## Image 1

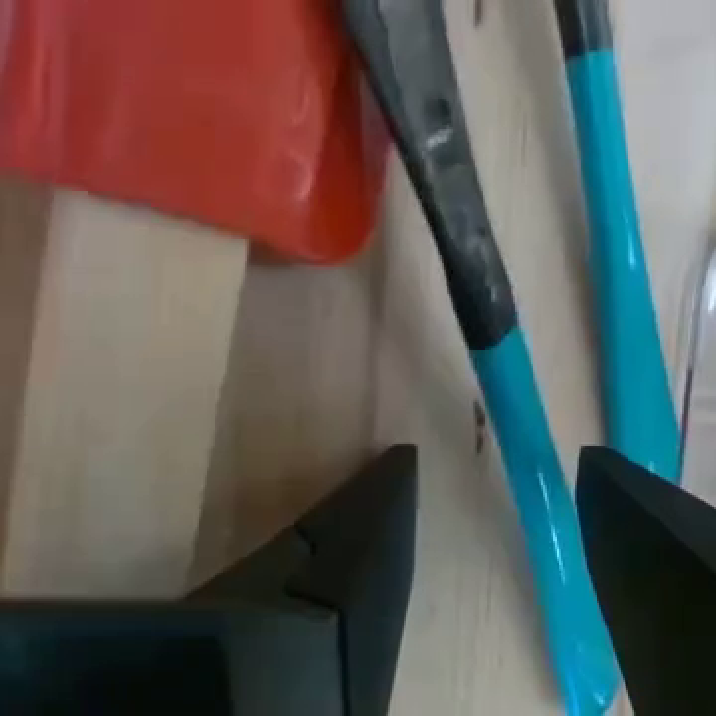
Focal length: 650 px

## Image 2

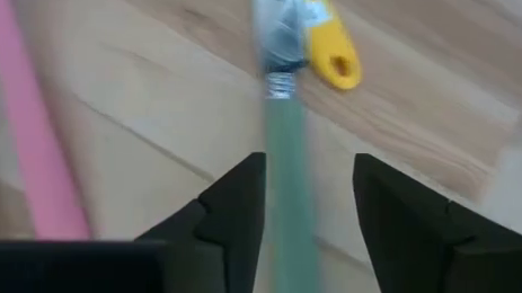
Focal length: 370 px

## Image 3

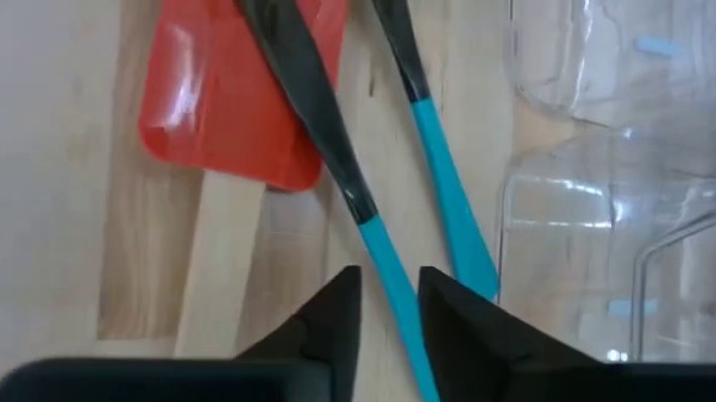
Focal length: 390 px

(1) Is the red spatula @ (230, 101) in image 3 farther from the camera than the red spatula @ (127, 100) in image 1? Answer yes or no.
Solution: Yes.
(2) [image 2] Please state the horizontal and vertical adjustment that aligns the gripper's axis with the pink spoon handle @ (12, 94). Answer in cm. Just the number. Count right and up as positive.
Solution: [-11.2, 1.0]
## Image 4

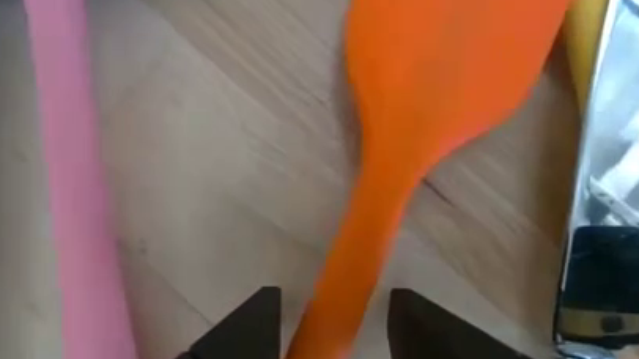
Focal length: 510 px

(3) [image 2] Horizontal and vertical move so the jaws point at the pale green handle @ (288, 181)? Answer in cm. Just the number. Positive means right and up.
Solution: [-0.6, -2.5]
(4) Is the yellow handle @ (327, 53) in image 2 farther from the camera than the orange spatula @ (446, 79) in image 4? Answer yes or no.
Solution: Yes.
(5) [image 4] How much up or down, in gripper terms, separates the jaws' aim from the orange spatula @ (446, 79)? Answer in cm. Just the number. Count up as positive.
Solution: 4.6
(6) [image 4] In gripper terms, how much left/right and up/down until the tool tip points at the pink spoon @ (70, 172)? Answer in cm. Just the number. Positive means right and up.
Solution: [-5.3, 2.9]
